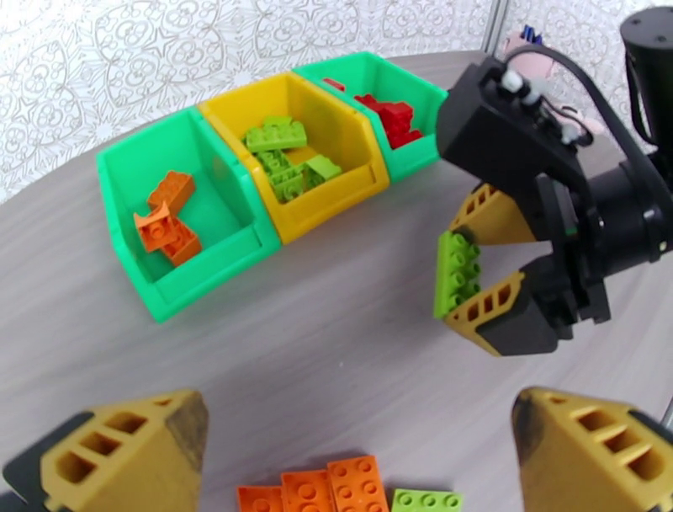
### What translation, sideways and vertical only, points the jaws at the yellow bin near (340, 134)? Answer in inches.
Left 0.5 inches / up 1.0 inches

### What's the approach distance from the fingertips to the orange brick near (356, 484)? Answer in inches.
1.4 inches

### How far is it, along the gripper's heading, from the fingertips to the yellow bin? Answer in inches.
11.6 inches

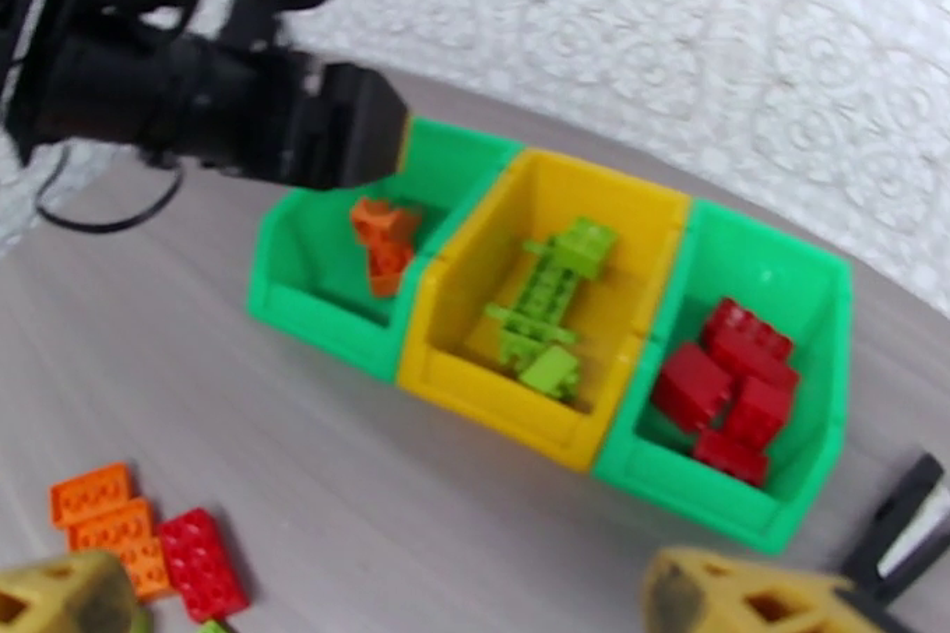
### What's the approach distance from the fingertips to the orange lego near (78, 499)? Answer in inches.
6.8 inches

### How far is it, along the gripper's heading, from the fingertips to the yellow bin near (545, 189)? Answer in inches.
12.7 inches

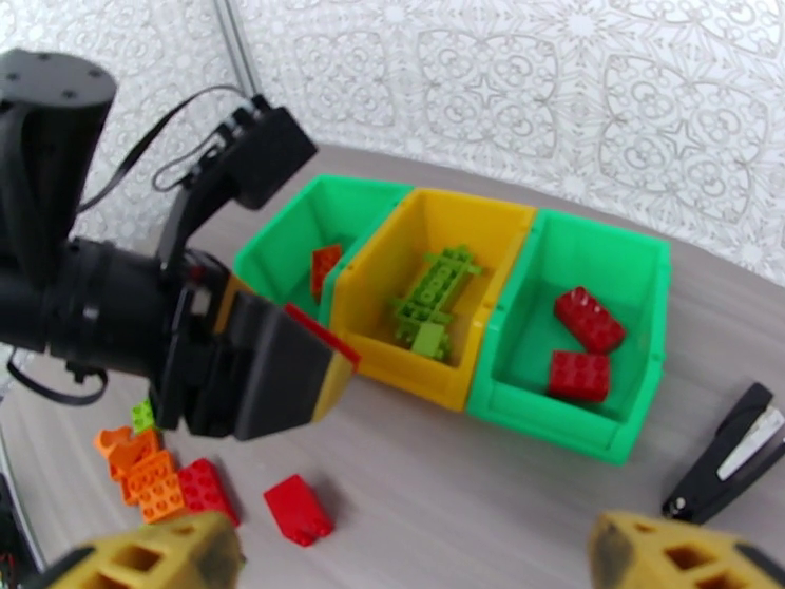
### What's the approach distance from the fingertips to the orange lego near (321, 257)? Answer in inches.
14.7 inches

### How far is it, along the gripper's heading, from the fingertips to the yellow bin near (435, 222)? Answer in inches.
14.2 inches

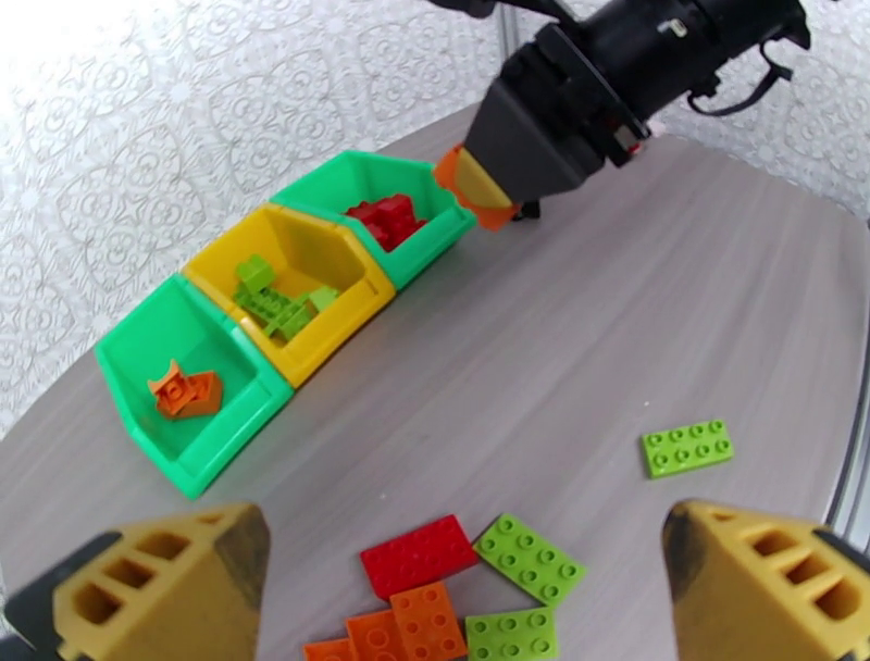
### What's the approach distance from the fingertips to the orange brick near (430, 632)? Answer in inches.
1.6 inches

